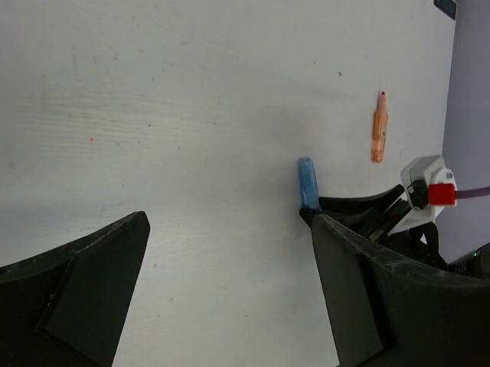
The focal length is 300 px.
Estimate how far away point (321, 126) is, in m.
0.42
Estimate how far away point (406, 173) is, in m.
0.28
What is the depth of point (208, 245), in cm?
33.5
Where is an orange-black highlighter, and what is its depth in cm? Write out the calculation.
Pixel: (380, 125)
Edges: (377, 162), (382, 92)
Size in pixels = √((382 − 377)² + (162 − 92)²) = 70 px
Actual size ≈ 11.6 cm
Distance from the camera = focal length × actual size / size in pixels = 300 × 11.6 / 70 = 49.7 cm
